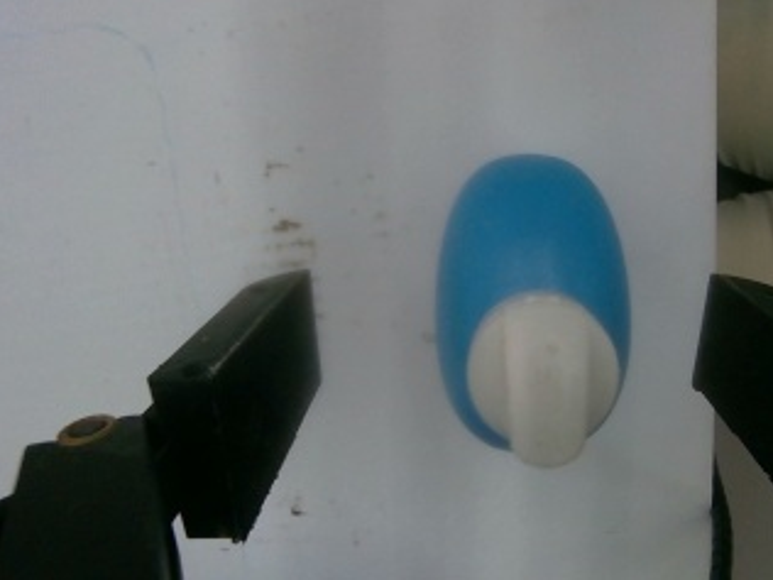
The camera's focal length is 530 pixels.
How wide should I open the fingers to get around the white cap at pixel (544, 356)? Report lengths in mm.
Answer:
33 millimeters.
